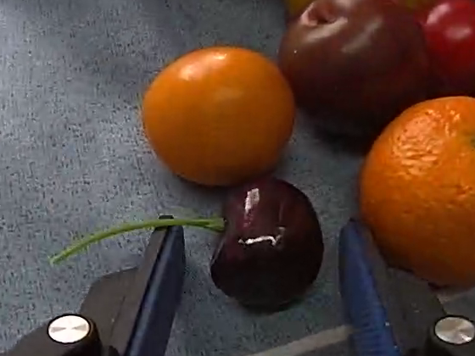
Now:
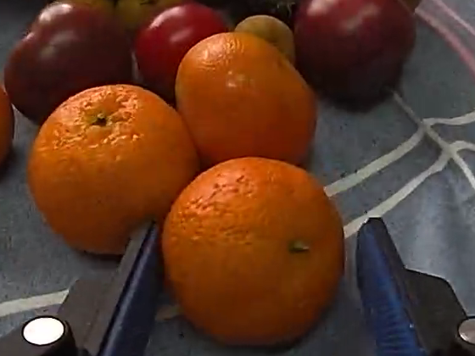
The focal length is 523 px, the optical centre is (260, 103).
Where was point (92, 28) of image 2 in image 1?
[391, 18]
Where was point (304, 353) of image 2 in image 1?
out of view
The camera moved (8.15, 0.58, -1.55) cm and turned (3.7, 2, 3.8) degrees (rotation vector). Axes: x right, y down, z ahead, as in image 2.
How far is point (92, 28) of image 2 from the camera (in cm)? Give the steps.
Same point in image 1: (391, 18)
Lens distortion: too large to triangulate
Depth by eye ≈ 15.4 cm
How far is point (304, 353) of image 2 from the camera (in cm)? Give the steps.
Same point in image 1: out of view, so can't triangulate
Depth by eye ≈ 11.7 cm
